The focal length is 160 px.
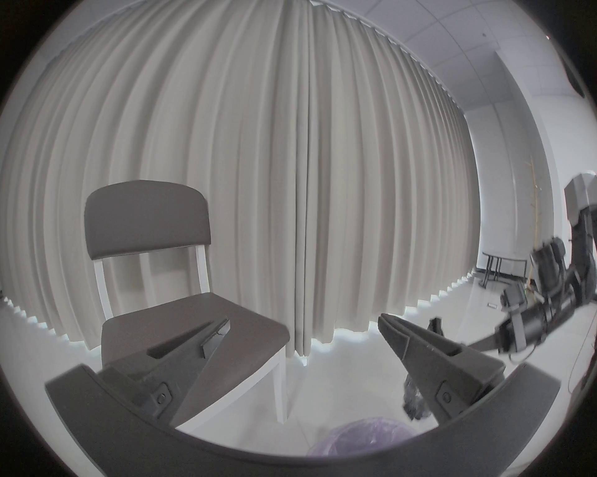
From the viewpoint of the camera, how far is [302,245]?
67.3cm

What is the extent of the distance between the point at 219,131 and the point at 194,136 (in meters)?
0.11

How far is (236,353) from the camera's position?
29.1 centimetres

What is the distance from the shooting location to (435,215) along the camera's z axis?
1031 millimetres

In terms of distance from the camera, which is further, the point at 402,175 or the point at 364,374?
the point at 402,175

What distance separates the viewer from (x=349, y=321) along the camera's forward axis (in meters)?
0.91

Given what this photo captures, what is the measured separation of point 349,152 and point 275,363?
0.96 metres

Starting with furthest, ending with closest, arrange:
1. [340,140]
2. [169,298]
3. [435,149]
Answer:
[435,149], [340,140], [169,298]

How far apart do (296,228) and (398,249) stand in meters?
0.71

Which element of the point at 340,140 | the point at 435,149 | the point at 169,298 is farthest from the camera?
the point at 435,149

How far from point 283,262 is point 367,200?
53.8cm

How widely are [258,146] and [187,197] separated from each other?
1.124ft

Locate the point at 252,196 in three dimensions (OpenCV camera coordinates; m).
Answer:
(-0.177, -0.172, 0.615)

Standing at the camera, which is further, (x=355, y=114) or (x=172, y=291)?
(x=355, y=114)

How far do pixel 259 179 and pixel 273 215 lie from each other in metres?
0.16

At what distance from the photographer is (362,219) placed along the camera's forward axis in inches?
32.17

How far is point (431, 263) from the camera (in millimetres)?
1075

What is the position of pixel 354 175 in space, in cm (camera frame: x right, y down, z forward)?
(29.9, -33.9, 78.9)

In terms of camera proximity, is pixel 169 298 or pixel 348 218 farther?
pixel 348 218

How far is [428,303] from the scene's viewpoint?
1201 millimetres

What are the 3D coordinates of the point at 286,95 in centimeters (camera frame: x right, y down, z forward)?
(-5.3, -68.2, 60.3)

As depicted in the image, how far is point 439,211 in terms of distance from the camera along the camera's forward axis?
39.88 inches

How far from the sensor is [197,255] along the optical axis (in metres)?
0.55
